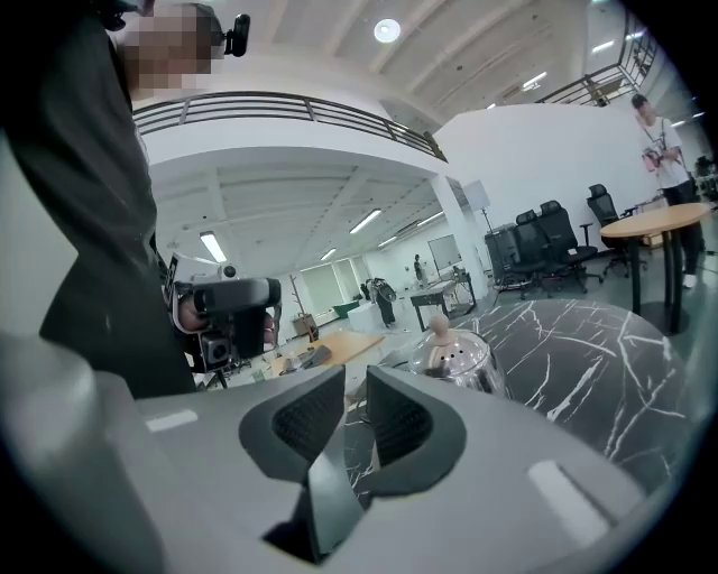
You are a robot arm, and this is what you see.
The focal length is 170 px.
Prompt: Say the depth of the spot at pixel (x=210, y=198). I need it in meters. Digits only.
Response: 1.56

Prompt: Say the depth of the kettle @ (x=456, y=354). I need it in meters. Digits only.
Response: 0.15

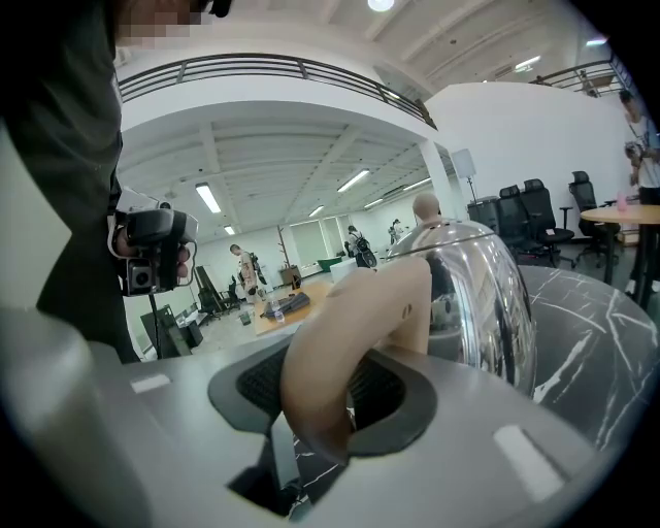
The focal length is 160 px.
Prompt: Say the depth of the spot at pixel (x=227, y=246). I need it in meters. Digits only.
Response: 4.75

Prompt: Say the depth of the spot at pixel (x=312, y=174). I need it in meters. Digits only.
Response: 3.10

